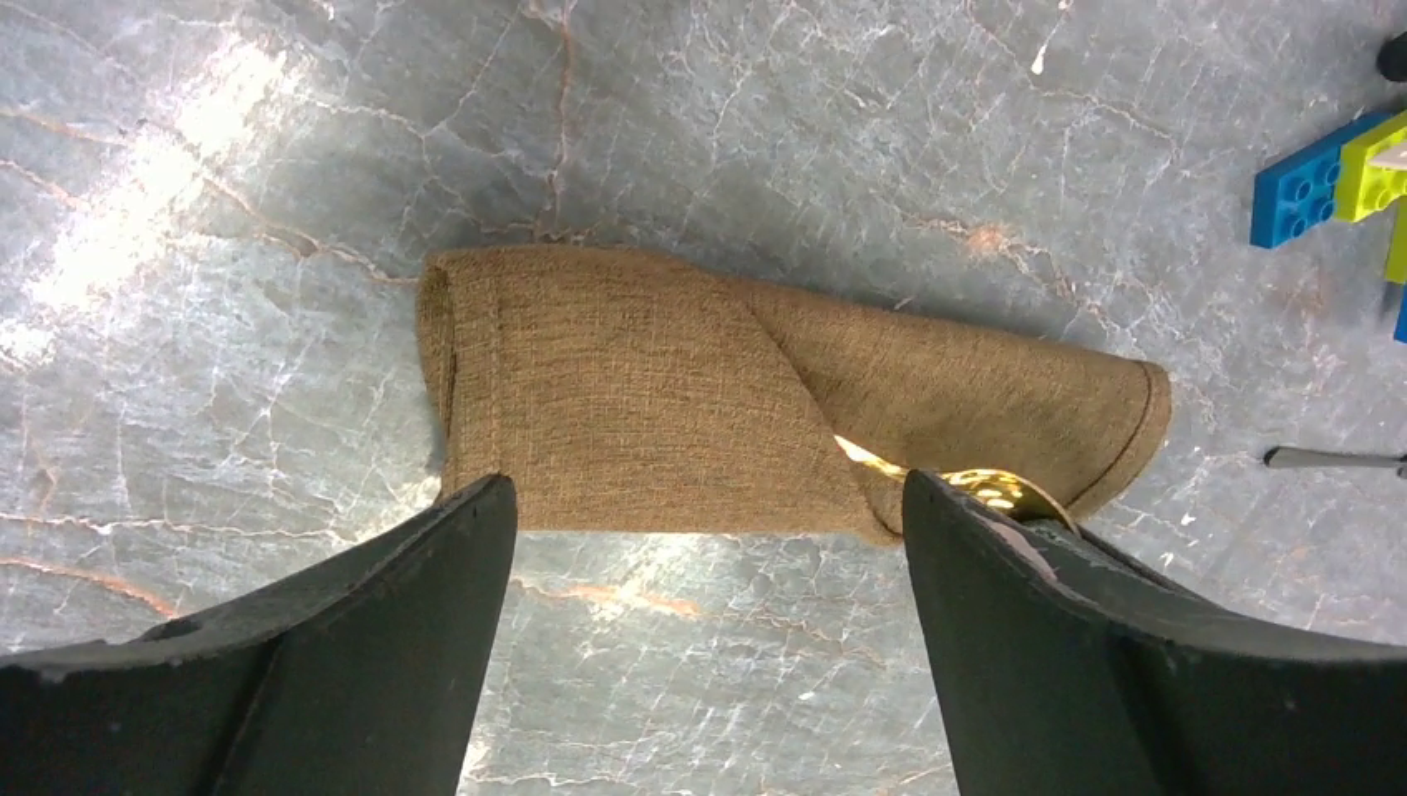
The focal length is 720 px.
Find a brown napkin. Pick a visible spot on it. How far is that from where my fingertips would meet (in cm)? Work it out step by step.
Where the fingertips would meet: at (705, 490), depth: about 14.9 cm
Brown napkin: at (664, 390), depth: about 18.6 cm
Forward = object depth - fingertip depth = 18.6 - 14.9 = 3.7 cm
Right of the fingertips: about -1.1 cm
Down from the fingertips: about -2.1 cm
Straight-line distance = sqrt(forward^2 + right^2 + down^2) = sqrt(3.7^2 + (-1.1)^2 + (-2.1)^2) = 4.4 cm
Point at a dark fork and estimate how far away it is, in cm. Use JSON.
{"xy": [1336, 461], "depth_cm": 41.2}
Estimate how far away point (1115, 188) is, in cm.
26.0
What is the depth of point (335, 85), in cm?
15.8
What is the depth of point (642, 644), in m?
0.259
